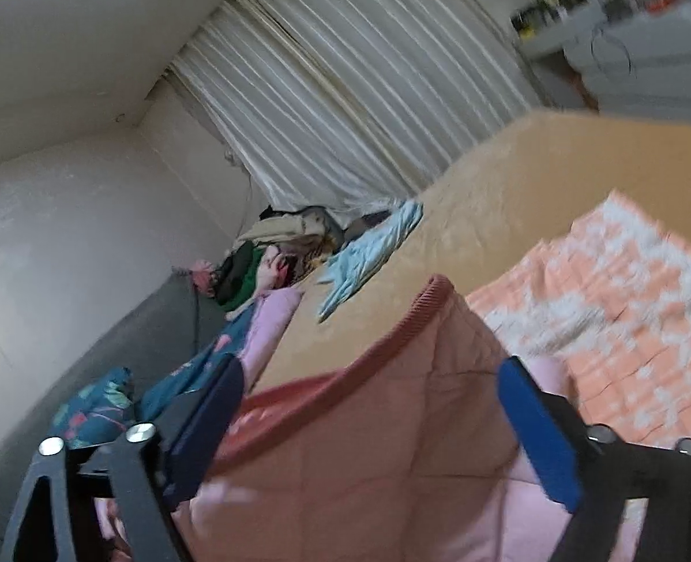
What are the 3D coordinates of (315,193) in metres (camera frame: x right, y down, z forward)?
(-0.239, -0.690, 2.725)

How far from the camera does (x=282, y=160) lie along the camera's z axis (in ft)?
8.744

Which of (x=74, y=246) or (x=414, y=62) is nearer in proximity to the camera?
(x=74, y=246)

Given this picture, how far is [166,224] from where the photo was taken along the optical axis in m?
2.628

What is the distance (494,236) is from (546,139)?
1.543ft

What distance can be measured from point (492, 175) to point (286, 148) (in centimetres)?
197.9

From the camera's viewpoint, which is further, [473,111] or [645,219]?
[473,111]

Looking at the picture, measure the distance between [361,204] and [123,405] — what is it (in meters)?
2.183

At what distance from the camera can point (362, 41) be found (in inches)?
84.95

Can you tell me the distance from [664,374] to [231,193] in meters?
3.173

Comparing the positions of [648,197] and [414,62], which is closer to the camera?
[648,197]

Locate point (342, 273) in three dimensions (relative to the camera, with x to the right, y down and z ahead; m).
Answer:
(-0.011, -0.027, 1.243)

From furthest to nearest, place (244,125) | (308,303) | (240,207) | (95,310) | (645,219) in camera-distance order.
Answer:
(240,207)
(244,125)
(95,310)
(308,303)
(645,219)

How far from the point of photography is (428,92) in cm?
226.1

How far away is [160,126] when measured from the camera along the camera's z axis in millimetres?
2838

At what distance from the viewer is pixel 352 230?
102.00 inches

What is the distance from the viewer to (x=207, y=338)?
2038 mm

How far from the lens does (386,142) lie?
2.490m

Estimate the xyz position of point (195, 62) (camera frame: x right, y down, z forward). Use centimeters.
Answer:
(-131.4, -182.1, 238.0)

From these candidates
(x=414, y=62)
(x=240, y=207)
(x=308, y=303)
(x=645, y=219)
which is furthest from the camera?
(x=240, y=207)

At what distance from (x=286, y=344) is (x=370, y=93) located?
1.964 m

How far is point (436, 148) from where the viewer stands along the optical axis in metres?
2.447

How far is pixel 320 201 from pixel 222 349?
1692 millimetres
